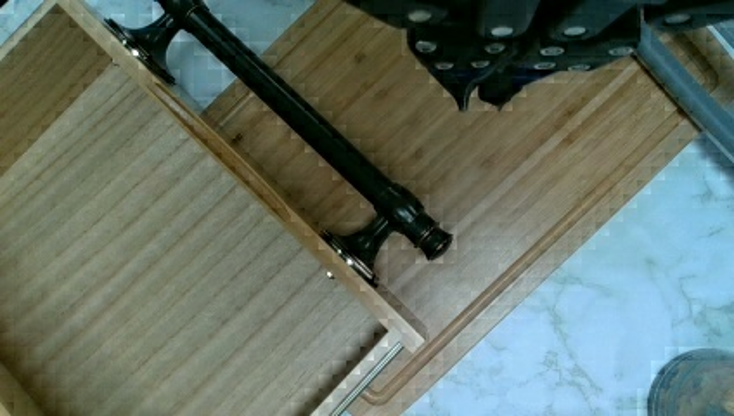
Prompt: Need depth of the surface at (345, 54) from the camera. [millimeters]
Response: 454 mm

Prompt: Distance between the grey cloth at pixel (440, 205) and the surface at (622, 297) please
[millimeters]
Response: I don't see the grey cloth anywhere in the frame.

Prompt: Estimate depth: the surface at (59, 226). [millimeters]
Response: 460 mm

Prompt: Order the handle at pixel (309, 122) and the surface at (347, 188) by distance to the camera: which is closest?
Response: the handle at pixel (309, 122)

